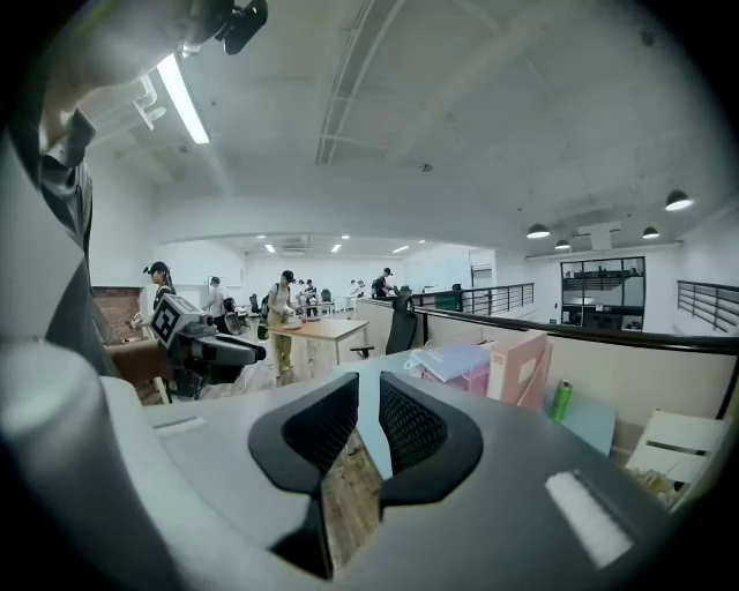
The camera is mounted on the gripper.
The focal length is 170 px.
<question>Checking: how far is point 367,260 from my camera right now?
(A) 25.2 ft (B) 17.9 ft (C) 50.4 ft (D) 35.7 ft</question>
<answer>(B) 17.9 ft</answer>
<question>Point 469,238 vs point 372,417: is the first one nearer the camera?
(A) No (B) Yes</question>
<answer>(A) No</answer>
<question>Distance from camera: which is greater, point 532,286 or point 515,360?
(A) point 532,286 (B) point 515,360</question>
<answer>(A) point 532,286</answer>
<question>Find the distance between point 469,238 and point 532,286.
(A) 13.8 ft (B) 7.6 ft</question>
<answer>(A) 13.8 ft</answer>
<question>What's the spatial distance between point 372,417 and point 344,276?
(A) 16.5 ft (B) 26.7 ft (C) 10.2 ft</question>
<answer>(A) 16.5 ft</answer>
